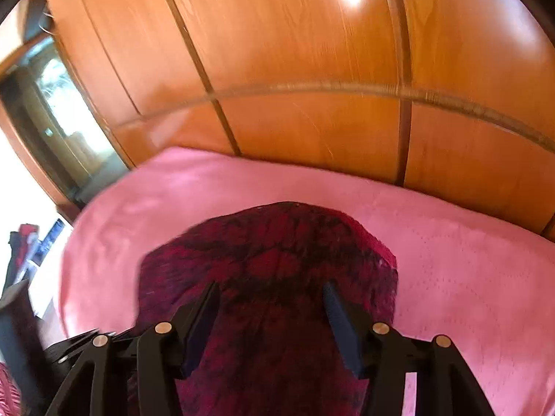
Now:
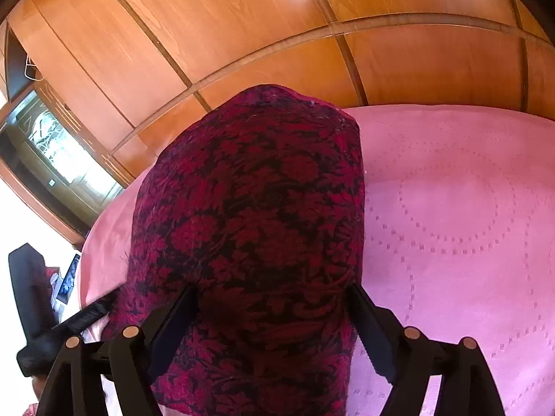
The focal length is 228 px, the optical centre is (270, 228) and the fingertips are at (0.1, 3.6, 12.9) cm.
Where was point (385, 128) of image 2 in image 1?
[419, 245]
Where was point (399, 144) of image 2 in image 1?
[426, 277]
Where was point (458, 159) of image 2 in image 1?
[470, 314]
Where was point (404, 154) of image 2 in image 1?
[427, 295]
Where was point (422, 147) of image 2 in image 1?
[446, 286]
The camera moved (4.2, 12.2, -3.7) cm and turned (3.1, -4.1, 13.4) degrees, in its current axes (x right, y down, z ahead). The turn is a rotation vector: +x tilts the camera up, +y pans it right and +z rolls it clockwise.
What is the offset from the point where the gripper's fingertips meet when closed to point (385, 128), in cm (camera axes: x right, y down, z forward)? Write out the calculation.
In image 1: (419, 245)
Lens distortion: too large to triangulate
Depth ~ 26.0 cm
Right of the camera ~ 15.7 cm
Down from the camera ~ -13.7 cm
Offset = (right, down, depth) - fingertips = (15.7, -13.7, 26.0) - (0.1, 3.6, 12.9) = (15.6, -17.3, 13.1) cm
Between the fingers? no
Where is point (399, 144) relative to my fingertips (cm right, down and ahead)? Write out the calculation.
In image 1: (426, 277)
Lens distortion: too large to triangulate
Depth ~ 23.1 cm
Right of the camera ~ 15.7 cm
Down from the camera ~ -10.3 cm
Offset = (right, down, depth) - fingertips = (15.7, -10.3, 23.1) - (0.1, 3.6, 12.9) = (15.6, -13.9, 10.2) cm
Between the fingers? no
